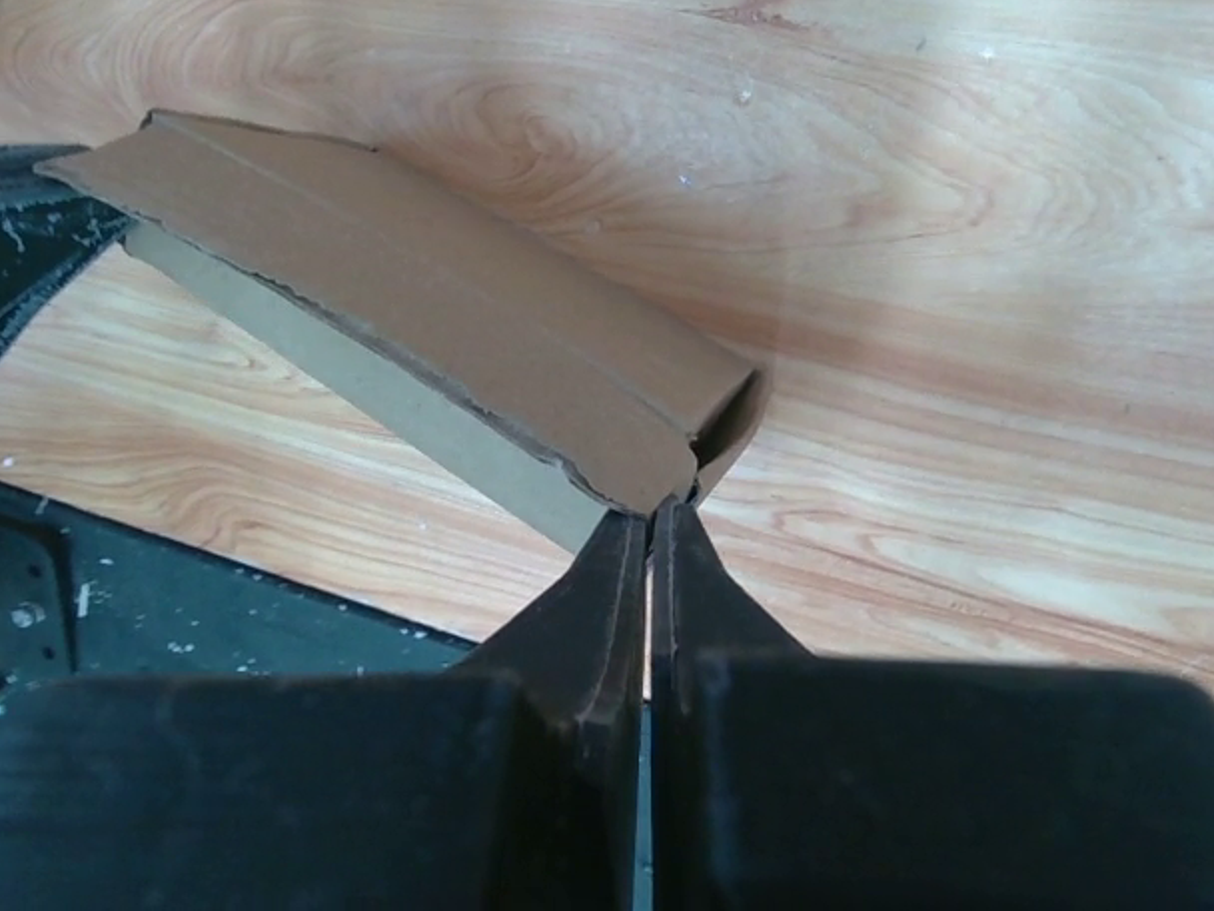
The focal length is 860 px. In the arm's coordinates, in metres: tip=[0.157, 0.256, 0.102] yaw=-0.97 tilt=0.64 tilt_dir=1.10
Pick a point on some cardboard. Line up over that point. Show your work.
Cardboard: pixel (504, 356)
Spot straight below the gripper: (742, 391)
Error right in the image: about -0.024 m
Error up in the image: about 0.027 m
Image right, in the arm's axes = (cos(yaw), sin(yaw)) = (cos(-0.97), sin(-0.97)) = (0.565, -0.825)
Image up, in the arm's axes = (-sin(yaw), cos(yaw)) = (0.825, 0.565)
Move = error right * image right + error up * image up = -0.024 * (0.565, -0.825) + 0.027 * (0.825, 0.565) = (0.009, 0.035) m
Goal = tip + move = (0.157, 0.256) + (0.009, 0.035) = (0.166, 0.291) m
Distance to move = sqrt(0.009^2 + 0.035^2) = 0.036 m
Lined up to begin with (within 0.02 m)? 0.036 >= 0.02, so no
